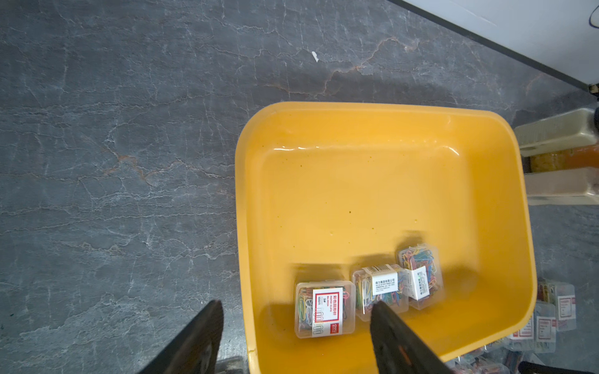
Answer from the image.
In the real scene, the yellow storage box at 356,181 and point 248,326 are separated by 193 mm, point to point.
Point 248,326 sits 164 mm from the camera.
Measured from the camera, point 82,225 is 197 mm away.
